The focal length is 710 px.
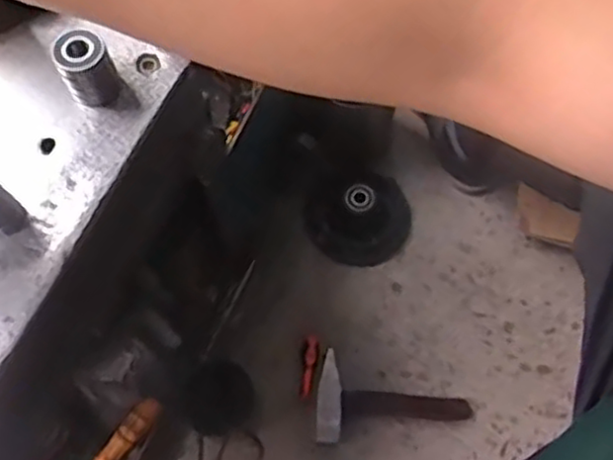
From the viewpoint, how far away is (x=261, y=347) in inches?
36.68

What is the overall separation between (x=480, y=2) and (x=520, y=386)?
76.7 cm

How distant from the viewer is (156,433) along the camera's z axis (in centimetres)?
87.9

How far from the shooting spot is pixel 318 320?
961 mm

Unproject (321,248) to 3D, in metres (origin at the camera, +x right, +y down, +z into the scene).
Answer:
(0.022, 0.026, 0.990)

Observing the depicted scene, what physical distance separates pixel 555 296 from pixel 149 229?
21.97 inches

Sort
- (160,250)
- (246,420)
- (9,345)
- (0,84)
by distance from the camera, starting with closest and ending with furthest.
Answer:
(9,345) < (0,84) < (246,420) < (160,250)

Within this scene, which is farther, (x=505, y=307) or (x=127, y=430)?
(x=505, y=307)

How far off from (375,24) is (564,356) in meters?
0.792

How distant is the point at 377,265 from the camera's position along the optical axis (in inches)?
39.26

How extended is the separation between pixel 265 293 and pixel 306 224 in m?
0.111

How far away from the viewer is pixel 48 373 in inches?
32.02

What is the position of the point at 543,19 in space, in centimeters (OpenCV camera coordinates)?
(8.3, -7.3, 24.0)

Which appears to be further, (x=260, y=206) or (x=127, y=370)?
(x=260, y=206)

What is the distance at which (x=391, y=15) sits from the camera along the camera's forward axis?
0.258 metres

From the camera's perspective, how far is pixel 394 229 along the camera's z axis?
100.8cm

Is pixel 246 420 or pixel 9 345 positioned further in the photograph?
pixel 246 420

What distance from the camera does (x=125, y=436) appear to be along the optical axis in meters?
0.874

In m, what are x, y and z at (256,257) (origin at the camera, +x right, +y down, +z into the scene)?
(-0.067, 0.037, 0.965)

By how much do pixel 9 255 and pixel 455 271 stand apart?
24.71 inches

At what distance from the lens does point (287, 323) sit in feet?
3.115

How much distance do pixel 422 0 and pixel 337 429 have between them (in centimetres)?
71.5

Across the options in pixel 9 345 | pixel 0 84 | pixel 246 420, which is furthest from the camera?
pixel 246 420
